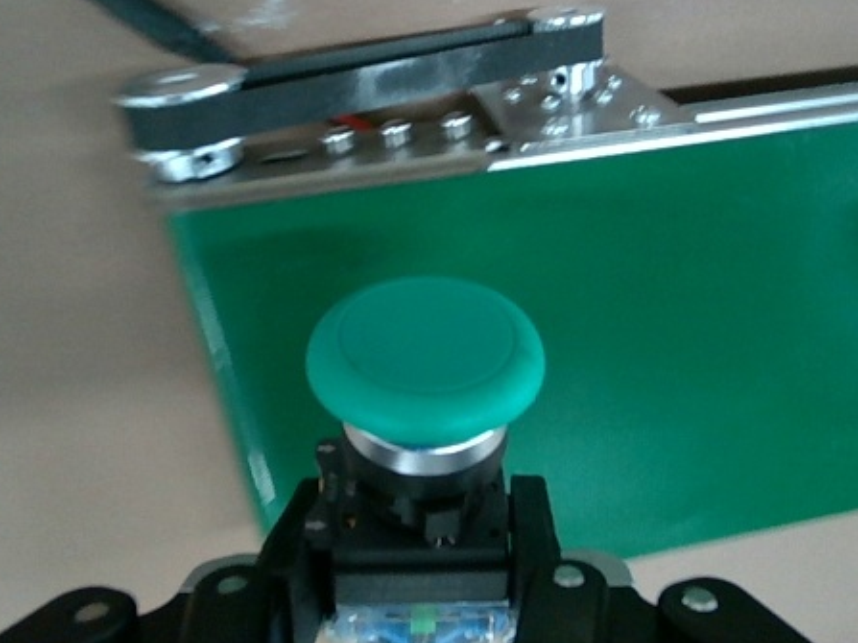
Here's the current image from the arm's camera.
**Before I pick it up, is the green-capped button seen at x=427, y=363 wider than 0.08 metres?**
No.

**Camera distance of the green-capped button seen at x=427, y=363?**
Approximately 0.130 metres.

